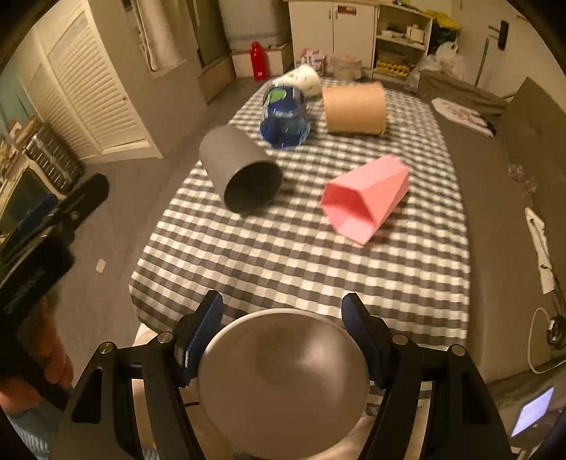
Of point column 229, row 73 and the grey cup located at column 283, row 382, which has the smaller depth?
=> The nearer one is the grey cup located at column 283, row 382.
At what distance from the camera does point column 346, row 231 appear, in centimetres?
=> That's 22.2 centimetres.
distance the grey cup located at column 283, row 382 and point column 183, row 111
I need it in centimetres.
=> I get 157.3 centimetres.
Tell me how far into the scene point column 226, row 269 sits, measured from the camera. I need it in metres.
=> I'd say 0.218 metres.
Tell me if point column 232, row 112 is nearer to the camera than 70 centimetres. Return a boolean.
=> false
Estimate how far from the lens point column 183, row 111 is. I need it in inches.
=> 46.4 inches.
